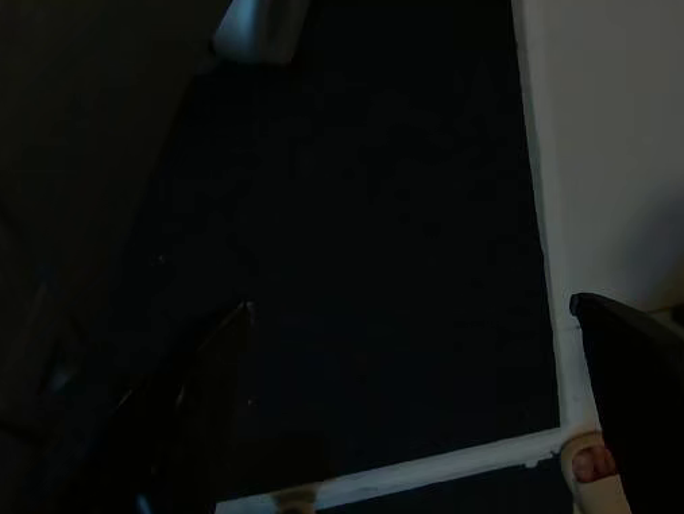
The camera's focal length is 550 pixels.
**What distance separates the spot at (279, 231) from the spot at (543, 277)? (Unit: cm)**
33.3

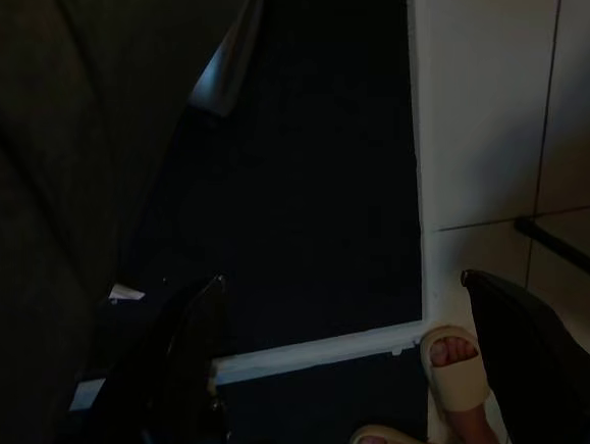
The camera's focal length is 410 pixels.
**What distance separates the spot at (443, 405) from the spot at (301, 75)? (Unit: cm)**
78.3

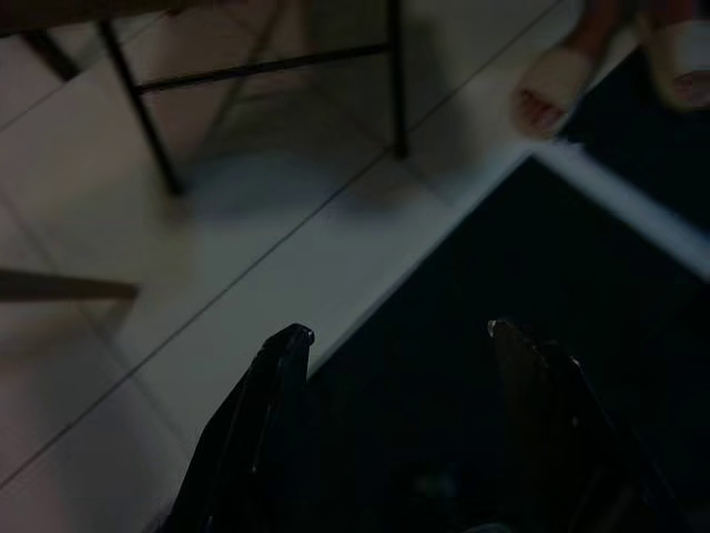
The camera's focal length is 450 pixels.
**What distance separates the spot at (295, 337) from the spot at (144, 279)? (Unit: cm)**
86.4

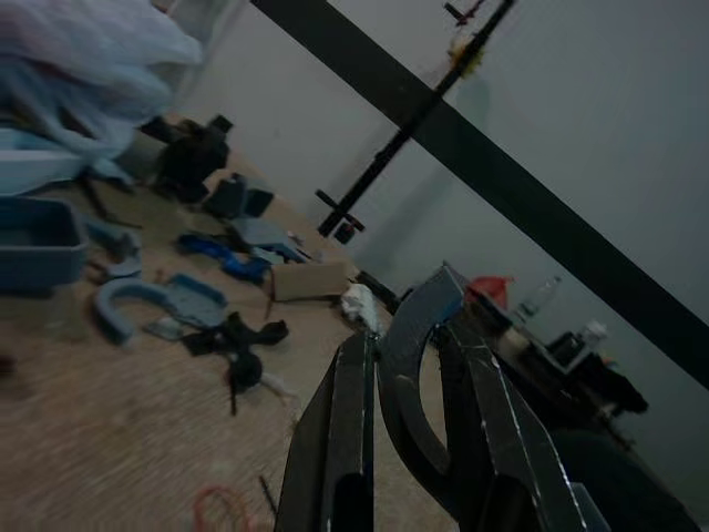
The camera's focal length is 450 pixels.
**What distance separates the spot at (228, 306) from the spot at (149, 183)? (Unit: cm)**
19.0

